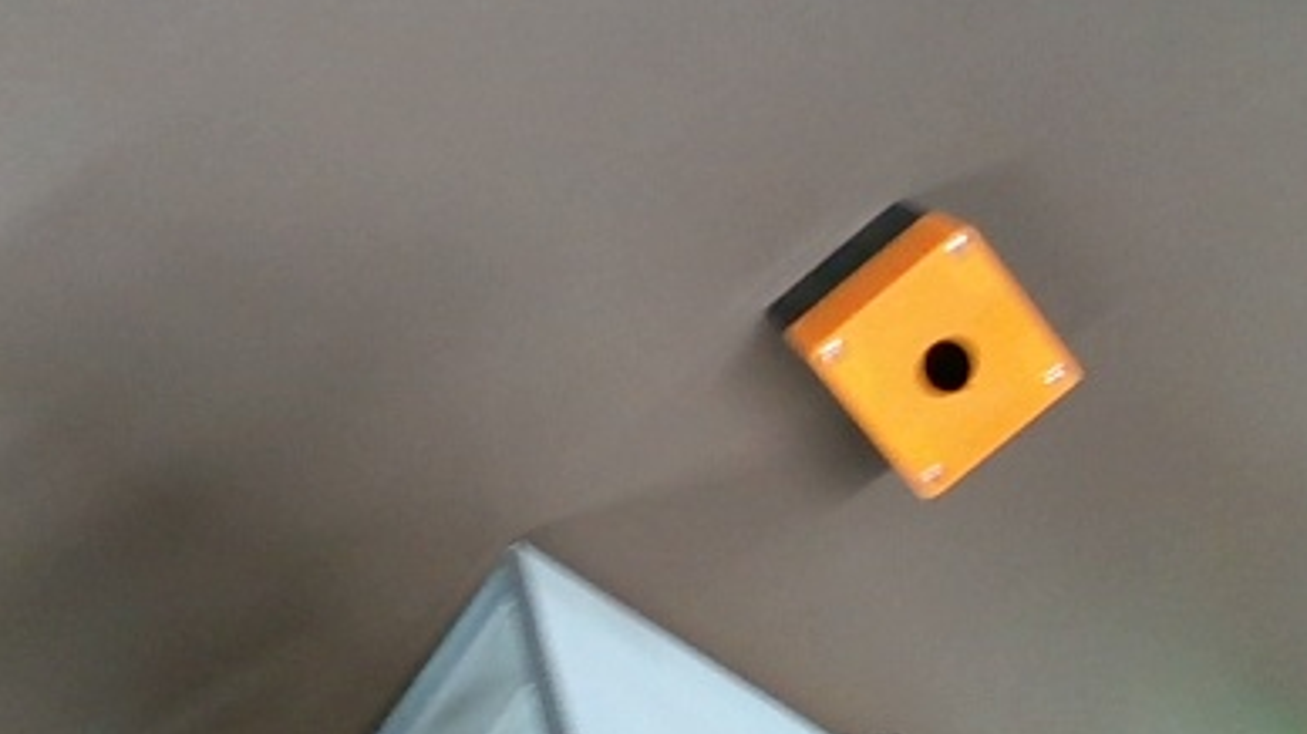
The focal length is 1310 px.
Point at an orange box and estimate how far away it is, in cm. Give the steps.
Position in the image: (914, 318)
Endpoints: (847, 242), (1005, 439)
Size in pixels = √((1005 − 847)² + (439 − 242)²) = 253 px
True size ≈ 9.9 cm
Depth = focal length × true size / size in pixels = 1310 × 9.9 / 253 = 51.3 cm
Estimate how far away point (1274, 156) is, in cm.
53.5
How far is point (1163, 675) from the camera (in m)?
0.589
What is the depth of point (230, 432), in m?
0.520
